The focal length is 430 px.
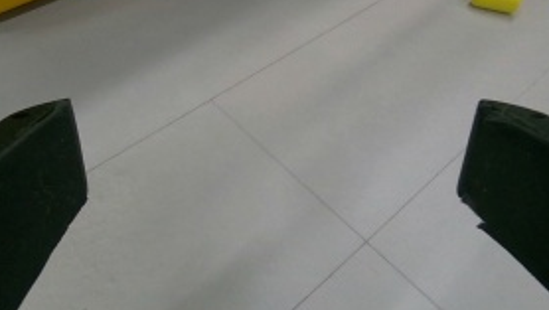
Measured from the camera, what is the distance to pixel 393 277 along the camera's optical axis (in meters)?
0.153

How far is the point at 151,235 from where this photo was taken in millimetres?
153

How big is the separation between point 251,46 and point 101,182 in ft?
0.342

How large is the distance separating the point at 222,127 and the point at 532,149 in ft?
0.422

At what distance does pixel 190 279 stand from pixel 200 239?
0.015 m

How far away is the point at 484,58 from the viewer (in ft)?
0.757

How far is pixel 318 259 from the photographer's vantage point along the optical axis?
0.154m

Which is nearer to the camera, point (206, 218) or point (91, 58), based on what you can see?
point (206, 218)

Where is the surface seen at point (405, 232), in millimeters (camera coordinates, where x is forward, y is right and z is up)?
(165, 49, -29)

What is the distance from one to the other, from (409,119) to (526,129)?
121 mm

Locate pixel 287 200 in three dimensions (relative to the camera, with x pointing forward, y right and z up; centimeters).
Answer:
(16.8, 0.5, -1.8)

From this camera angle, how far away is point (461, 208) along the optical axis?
173 mm

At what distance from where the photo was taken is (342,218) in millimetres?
166

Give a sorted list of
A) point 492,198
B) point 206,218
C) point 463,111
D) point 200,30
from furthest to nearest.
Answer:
point 200,30 → point 463,111 → point 206,218 → point 492,198

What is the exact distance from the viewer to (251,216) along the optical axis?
0.162 m

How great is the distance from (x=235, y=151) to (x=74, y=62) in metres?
0.096

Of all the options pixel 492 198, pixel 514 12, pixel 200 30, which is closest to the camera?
pixel 492 198

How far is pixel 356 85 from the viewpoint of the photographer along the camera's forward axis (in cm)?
21.0

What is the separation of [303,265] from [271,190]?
0.033 metres

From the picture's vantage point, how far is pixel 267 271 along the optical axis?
5.90 inches

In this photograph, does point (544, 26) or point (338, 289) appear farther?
point (544, 26)

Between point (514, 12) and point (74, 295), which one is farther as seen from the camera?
point (514, 12)

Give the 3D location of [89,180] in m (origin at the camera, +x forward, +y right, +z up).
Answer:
(0.165, -0.073, -0.010)
